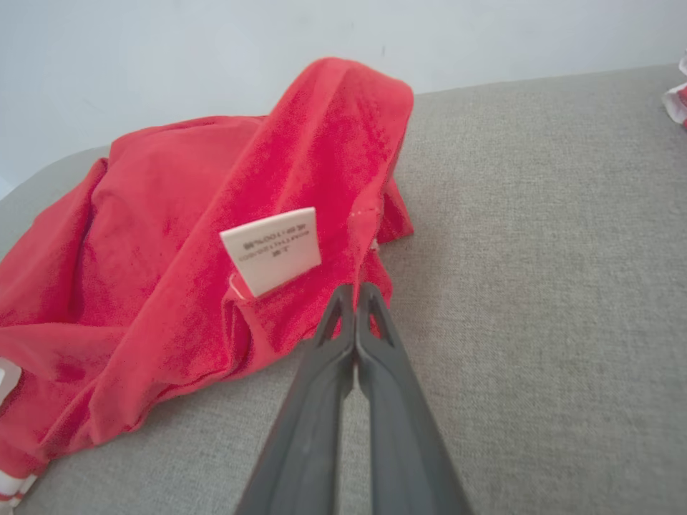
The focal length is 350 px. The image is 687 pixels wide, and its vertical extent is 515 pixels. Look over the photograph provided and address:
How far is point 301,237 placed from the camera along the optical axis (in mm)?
128

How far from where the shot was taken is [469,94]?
31.9 cm

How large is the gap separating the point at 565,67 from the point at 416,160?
0.315 metres

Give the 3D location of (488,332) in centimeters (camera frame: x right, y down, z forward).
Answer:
(6.4, 3.3, 14.9)

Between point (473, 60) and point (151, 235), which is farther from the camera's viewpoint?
point (473, 60)

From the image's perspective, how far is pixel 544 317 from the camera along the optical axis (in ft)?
0.474

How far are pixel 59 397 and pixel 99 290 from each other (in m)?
0.059

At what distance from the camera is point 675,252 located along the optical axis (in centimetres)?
14.5

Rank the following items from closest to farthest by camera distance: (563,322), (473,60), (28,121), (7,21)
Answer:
(563,322) → (473,60) → (7,21) → (28,121)

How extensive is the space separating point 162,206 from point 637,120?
294 millimetres

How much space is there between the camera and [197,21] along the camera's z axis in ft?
1.706

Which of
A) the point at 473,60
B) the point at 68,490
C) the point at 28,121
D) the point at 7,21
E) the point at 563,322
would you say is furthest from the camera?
the point at 28,121

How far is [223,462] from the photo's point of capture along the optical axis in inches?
6.00

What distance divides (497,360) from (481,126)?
0.194 meters

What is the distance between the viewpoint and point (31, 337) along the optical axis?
17.8 cm

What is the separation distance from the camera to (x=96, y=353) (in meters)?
0.177

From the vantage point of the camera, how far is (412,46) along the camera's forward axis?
1.503ft

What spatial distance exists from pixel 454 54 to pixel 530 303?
409 millimetres

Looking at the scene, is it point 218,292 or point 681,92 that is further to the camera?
point 681,92

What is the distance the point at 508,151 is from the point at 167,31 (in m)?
0.542

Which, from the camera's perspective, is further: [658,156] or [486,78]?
[486,78]

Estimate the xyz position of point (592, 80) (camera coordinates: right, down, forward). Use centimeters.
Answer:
(20.5, -14.6, 27.9)

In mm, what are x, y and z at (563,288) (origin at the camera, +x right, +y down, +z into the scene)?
(100, 14, 150)
